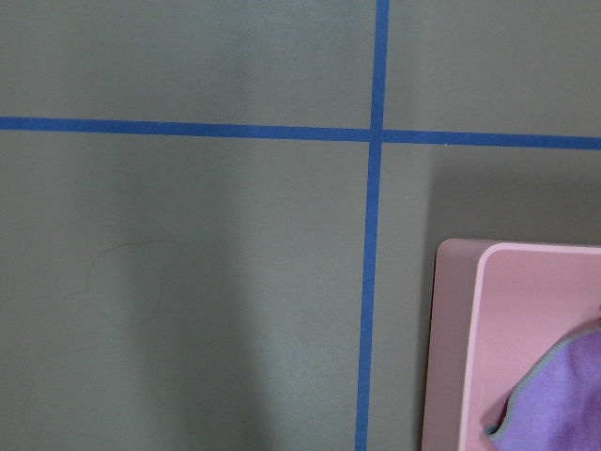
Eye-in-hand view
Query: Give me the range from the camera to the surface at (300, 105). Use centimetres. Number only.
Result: 34.5
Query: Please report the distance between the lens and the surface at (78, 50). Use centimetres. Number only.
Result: 33.9
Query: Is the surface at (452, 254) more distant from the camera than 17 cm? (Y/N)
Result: Y
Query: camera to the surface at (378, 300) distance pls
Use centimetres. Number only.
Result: 36.0
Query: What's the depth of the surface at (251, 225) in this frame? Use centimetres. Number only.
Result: 35.3
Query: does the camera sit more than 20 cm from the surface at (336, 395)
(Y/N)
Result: Y
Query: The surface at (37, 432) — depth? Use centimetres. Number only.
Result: 36.5
